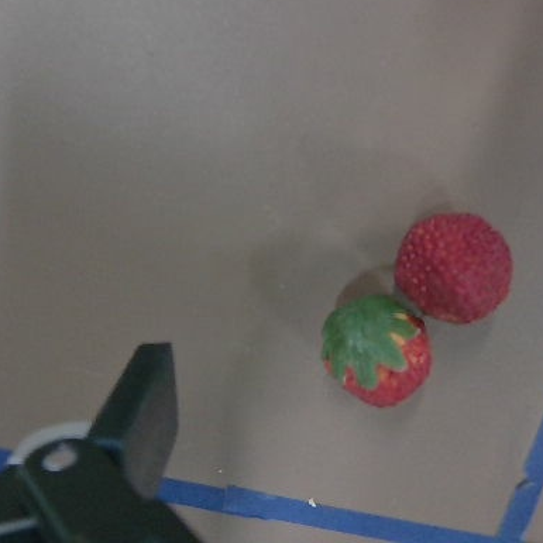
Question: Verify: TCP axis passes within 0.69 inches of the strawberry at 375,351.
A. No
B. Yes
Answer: B.

